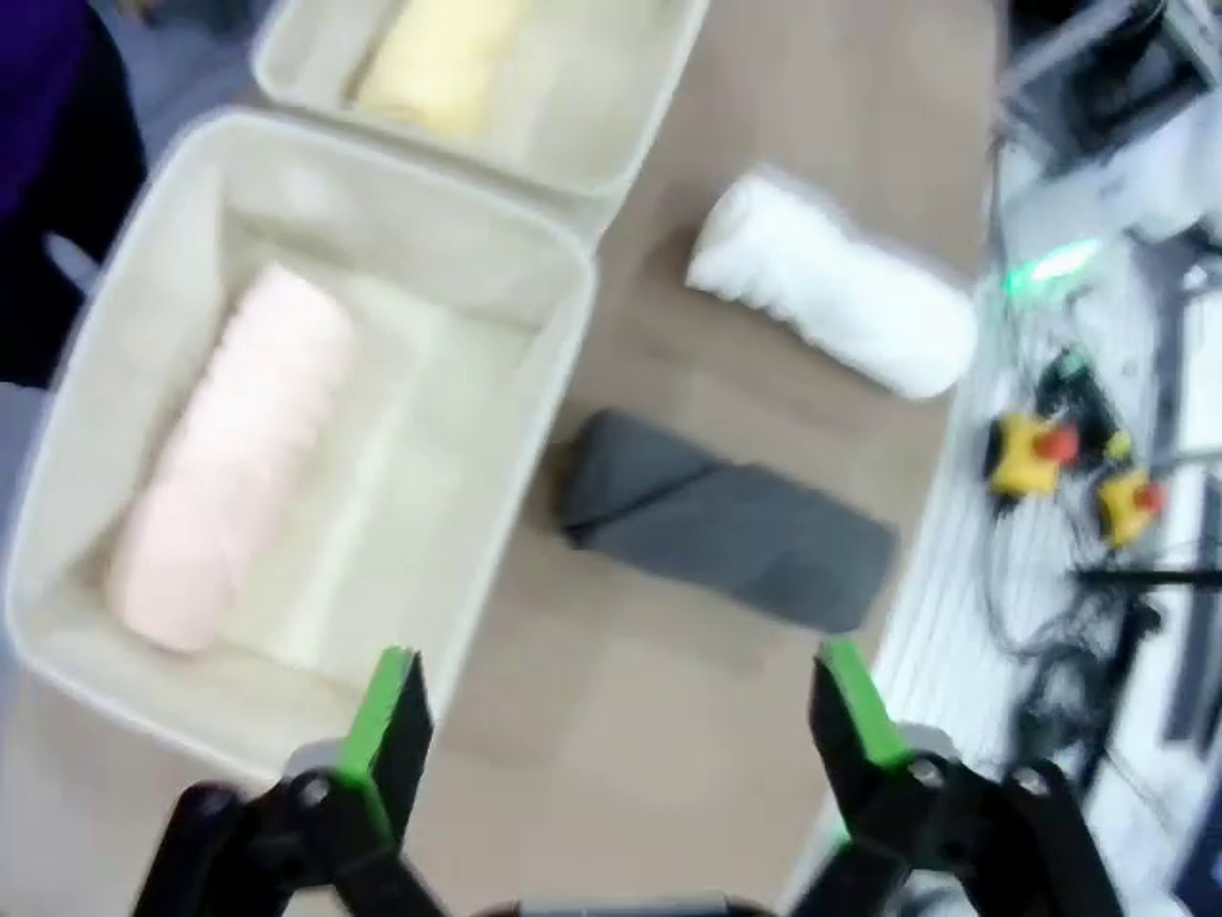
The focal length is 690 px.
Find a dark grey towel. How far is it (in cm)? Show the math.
Position in the image: (652, 501)
Edge pixels: (703, 585), (746, 466)
Span in the image = sqrt((746 - 703)^2 + (585 - 466)^2) = 127 px
True span ≈ 7.4 cm
Depth = focal length * true span / span in the image = 690 * 7.4 / 127 = 40.2 cm
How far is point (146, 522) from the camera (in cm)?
30.2
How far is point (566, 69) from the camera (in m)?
0.448
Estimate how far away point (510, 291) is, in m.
0.376
